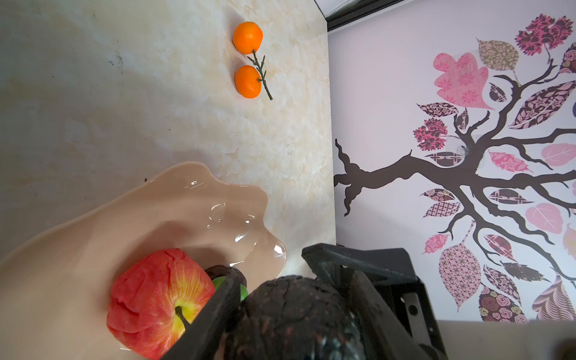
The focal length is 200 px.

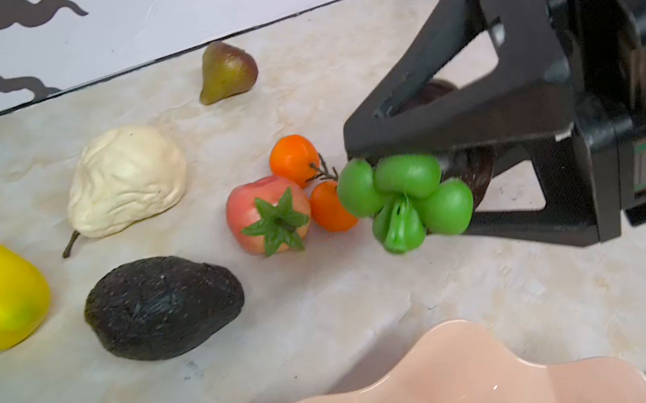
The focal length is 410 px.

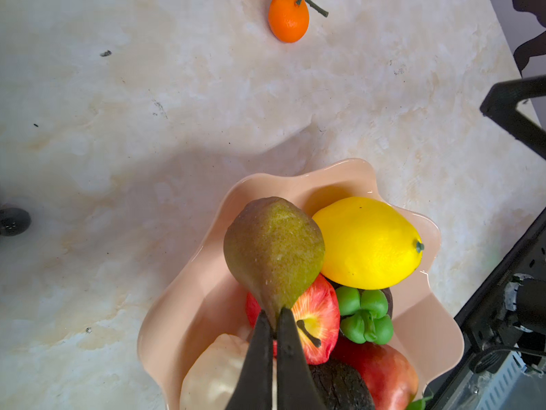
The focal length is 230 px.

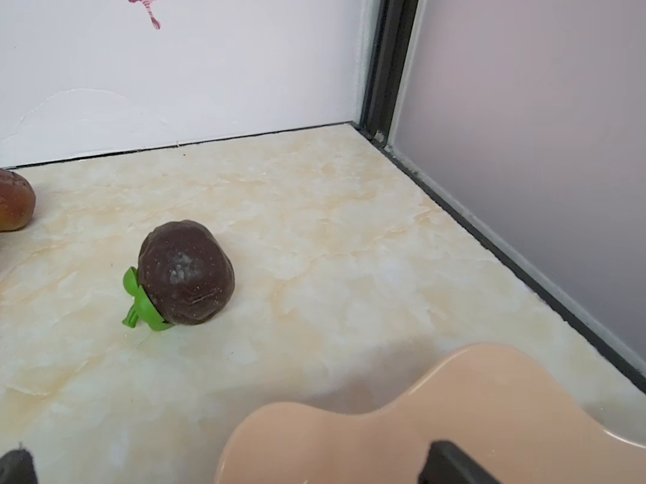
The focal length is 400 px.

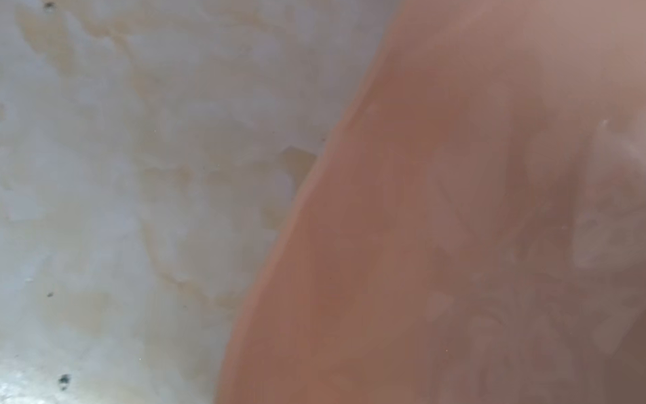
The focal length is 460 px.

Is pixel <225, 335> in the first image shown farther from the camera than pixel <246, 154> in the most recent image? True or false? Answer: False.
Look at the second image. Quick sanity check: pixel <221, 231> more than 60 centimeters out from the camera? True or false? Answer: False.
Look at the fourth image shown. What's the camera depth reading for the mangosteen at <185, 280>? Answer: 21 centimeters.
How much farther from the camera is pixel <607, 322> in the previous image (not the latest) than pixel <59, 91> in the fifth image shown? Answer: 19 centimeters.
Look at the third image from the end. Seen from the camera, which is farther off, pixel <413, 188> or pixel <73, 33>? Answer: Pixel <413, 188>.
